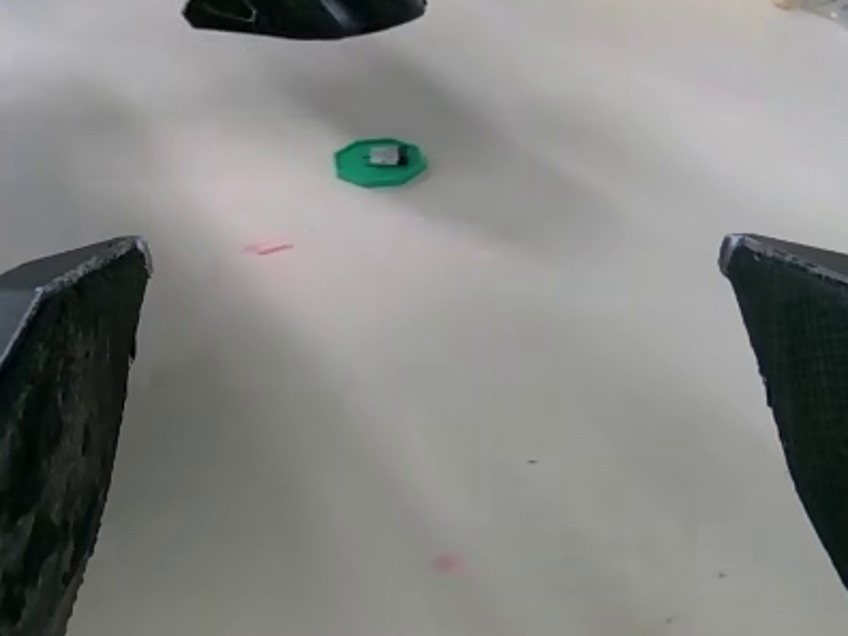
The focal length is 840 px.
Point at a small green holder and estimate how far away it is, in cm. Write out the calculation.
Position in the image: (358, 168)
Opposite edges: (337, 163), (427, 163)
Size in pixels = 427 − 337 = 90 px
Physical size ≈ 4.6 cm
Distance = focal length × physical size ÷ size in pixels = 840 × 4.6 ÷ 90 = 42.9 cm
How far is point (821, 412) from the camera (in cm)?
8.2
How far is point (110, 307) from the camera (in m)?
0.088
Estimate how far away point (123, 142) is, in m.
0.473
